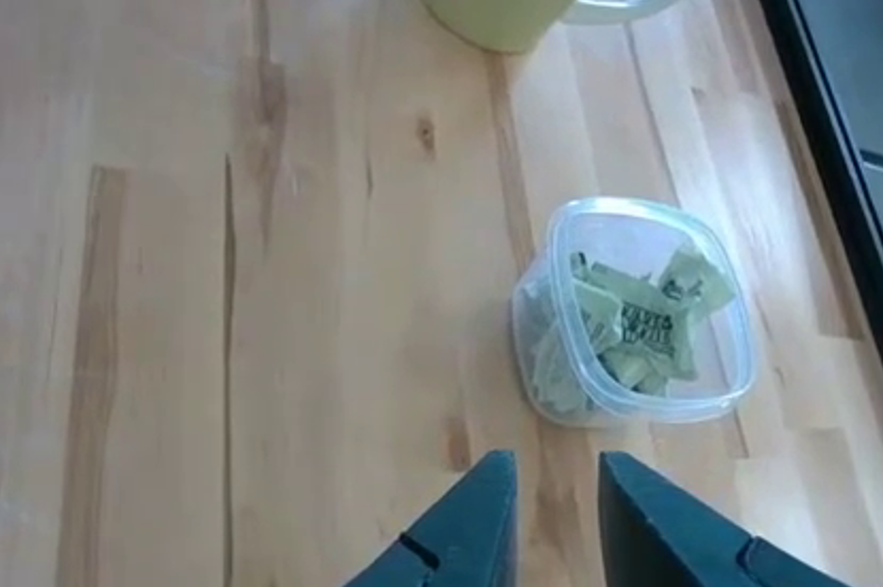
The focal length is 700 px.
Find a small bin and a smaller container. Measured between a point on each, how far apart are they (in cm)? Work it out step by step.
Small bin: at (630, 356), depth ~ 26.2 cm
Smaller container: at (626, 232), depth ~ 26.8 cm
Difference in the image plane ~ 4.8 cm
Depth difference = 26.8 - 26.2 = 0.6 cm
Distance = sqrt(difference in the image plane**2 + depth difference**2) = sqrt(4.8**2 + 0.6**2) = 4.8 cm
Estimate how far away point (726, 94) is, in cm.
43.2
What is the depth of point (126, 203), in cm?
23.7
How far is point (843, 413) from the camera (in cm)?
36.9
